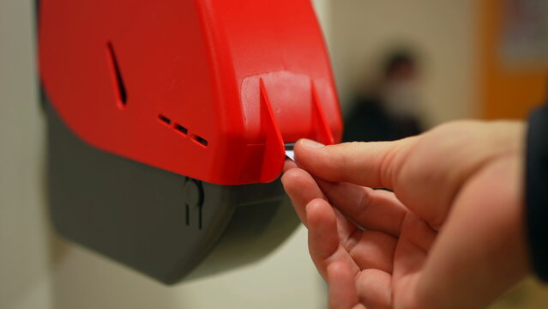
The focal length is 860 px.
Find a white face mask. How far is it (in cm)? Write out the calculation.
Position in the image: (401, 99)
Opposite edges: (386, 84), (418, 115)
Size in the image = √((418 - 386)² + (115 - 84)²) = 45 px
Actual size ≈ 14.0 cm
Depth = focal length · actual size / size in the image = 860 · 14.0 / 45 = 267.6 cm
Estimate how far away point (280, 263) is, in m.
1.19
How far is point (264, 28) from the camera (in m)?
0.86
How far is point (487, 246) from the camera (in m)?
0.68
